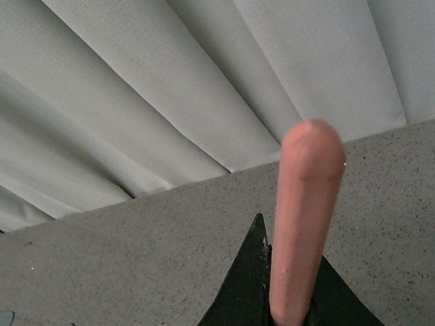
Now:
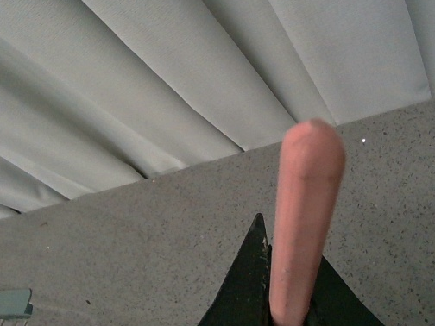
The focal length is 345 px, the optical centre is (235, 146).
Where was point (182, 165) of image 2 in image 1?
[169, 185]
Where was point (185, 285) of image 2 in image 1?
[172, 306]
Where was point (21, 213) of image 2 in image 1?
[4, 233]
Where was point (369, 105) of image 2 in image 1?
[349, 131]
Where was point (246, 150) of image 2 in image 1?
[232, 172]
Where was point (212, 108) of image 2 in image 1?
[200, 132]
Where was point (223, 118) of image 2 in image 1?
[211, 142]
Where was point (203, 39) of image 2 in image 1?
[191, 69]
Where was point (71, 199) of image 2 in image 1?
[57, 219]
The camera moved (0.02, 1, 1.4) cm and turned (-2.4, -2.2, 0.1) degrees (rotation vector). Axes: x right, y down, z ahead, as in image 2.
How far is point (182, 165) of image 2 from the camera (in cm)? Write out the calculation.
Same point in image 1: (169, 185)
Lens distortion: small
With the camera's turn undone = (169, 185) rotated by (2.4, 2.2, -0.1) degrees = (183, 170)
Disparity in y = 170 - 165 = 5 px, too small to triangulate
Depth by eye ~ 49.0 cm
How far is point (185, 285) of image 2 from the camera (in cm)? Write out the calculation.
Same point in image 1: (172, 306)
Lens distortion: small
With the camera's turn undone = (172, 306) rotated by (2.4, 2.2, -0.1) degrees = (187, 288)
Disparity in y = 288 - 285 = 3 px, too small to triangulate
Depth by eye ~ 38.6 cm
